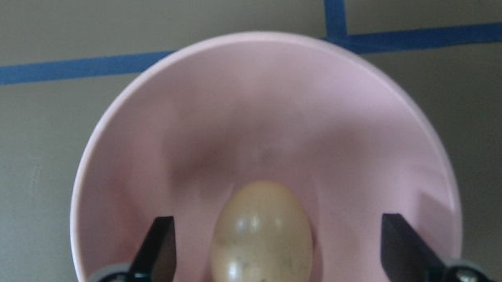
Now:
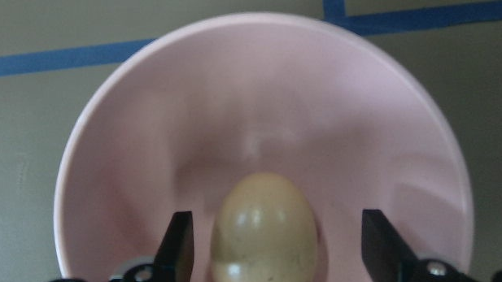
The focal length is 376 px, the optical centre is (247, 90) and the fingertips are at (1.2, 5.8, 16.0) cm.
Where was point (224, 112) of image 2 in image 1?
[228, 123]
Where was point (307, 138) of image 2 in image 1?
[308, 149]
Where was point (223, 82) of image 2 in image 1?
[230, 95]
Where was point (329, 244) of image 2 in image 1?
[325, 250]
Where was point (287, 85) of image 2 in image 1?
[291, 99]
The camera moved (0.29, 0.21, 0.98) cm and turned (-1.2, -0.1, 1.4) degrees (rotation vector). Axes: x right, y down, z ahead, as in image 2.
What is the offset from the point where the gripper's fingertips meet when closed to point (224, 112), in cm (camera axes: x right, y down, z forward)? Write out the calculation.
In image 1: (228, 123)
Lens distortion: small
Corrected for the turn = (228, 123) rotated by (1.2, 0.1, -1.4) degrees = (229, 116)
Shift in x = 229 − 224 = 5 px, too small to triangulate
Depth by eye ≈ 16.5 cm
Right of the camera = (x − centre x) × depth ÷ focal length = (224 − 247) × 16.5 ÷ 376 = -1.0 cm
Down from the camera = (y − centre y) × depth ÷ focal length = (112 − 90) × 16.5 ÷ 376 = 1.0 cm
From the fingertips = (right, down, depth) − fingertips = (-1.0, 1.0, 16.5) − (1.2, 5.8, 16.0) = (-2.2, -4.8, 0.5) cm
Between the fingers? no
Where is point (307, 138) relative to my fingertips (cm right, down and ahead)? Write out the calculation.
In image 1: (308, 149)
Lens distortion: small
Corrected for the turn = (308, 149) rotated by (1.2, 0.1, -1.4) degrees = (310, 139)
Shift in x = 310 − 307 = 3 px, too small to triangulate
Depth by eye ≈ 16.8 cm
Right of the camera = (x − centre x) × depth ÷ focal length = (307 − 247) × 16.8 ÷ 376 = 2.7 cm
Down from the camera = (y − centre y) × depth ÷ focal length = (138 − 90) × 16.8 ÷ 376 = 2.1 cm
From the fingertips = (right, down, depth) − fingertips = (2.7, 2.1, 16.8) − (1.2, 5.8, 16.0) = (1.5, -3.7, 0.8) cm
Between the fingers? no
